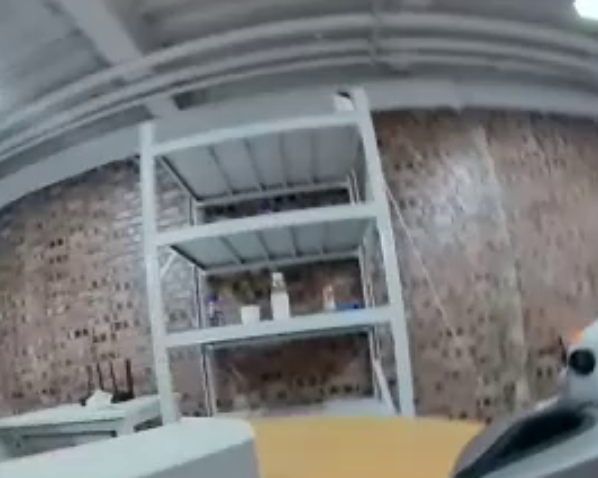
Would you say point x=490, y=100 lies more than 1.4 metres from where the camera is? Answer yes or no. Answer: Yes
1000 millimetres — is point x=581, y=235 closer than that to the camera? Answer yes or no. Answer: No
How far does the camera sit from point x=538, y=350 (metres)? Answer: Relative to the camera, point x=538, y=350 sits at a depth of 1.760 metres.
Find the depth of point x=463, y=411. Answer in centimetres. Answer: The estimated depth of point x=463, y=411 from the camera is 167.4 centimetres.
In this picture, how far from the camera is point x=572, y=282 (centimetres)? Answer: Point x=572, y=282 has a depth from the camera of 188.3 centimetres.
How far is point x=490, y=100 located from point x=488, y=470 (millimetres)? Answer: Taking depth into account, point x=490, y=100 and point x=488, y=470 are 2724 millimetres apart.
